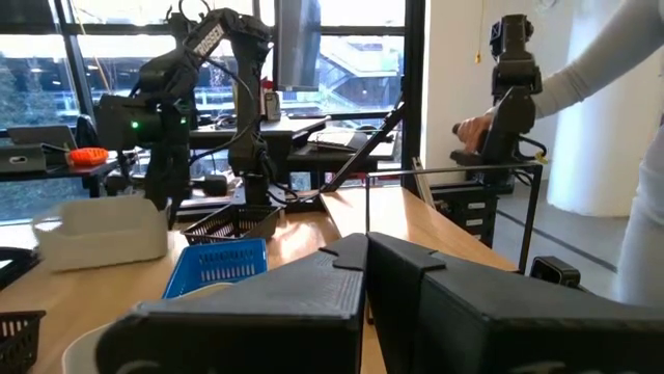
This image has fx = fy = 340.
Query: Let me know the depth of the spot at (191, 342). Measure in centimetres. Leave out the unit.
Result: 3.5
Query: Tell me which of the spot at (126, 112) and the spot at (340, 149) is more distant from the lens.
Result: spot at (340, 149)
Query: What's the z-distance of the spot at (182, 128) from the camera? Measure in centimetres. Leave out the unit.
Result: 54.6
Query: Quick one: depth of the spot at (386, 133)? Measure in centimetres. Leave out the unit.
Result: 81.0
